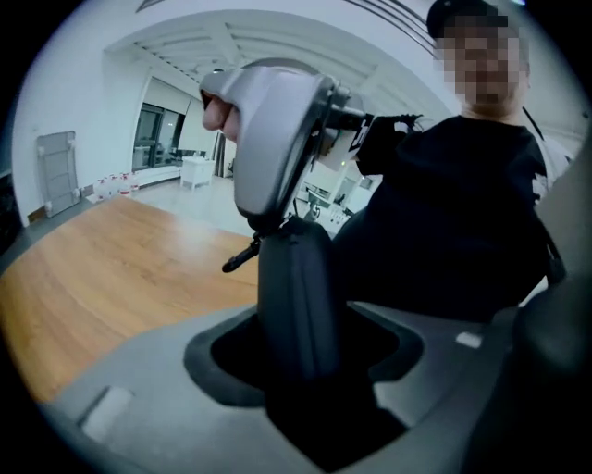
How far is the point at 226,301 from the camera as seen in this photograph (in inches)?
12.54

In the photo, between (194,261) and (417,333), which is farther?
(194,261)

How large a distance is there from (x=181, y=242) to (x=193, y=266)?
131 millimetres

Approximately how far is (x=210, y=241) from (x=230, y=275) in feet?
0.610

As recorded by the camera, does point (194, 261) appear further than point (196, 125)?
No

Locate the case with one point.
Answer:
(297, 296)

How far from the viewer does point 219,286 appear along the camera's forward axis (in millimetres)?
346

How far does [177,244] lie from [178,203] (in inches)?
118.77

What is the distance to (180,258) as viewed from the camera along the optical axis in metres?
0.352

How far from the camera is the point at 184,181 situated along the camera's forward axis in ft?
9.129

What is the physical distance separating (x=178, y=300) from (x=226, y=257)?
0.693ft

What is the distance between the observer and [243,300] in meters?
0.344

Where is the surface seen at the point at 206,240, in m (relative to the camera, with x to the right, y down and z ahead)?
(-0.364, 0.020, 0.472)

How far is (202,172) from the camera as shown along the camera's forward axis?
2.932 metres

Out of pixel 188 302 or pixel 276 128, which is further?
pixel 188 302

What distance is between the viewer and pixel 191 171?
266.6 cm

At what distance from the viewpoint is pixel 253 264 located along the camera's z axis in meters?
0.480

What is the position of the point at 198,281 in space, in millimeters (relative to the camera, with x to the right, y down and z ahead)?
(-287, 130, 324)
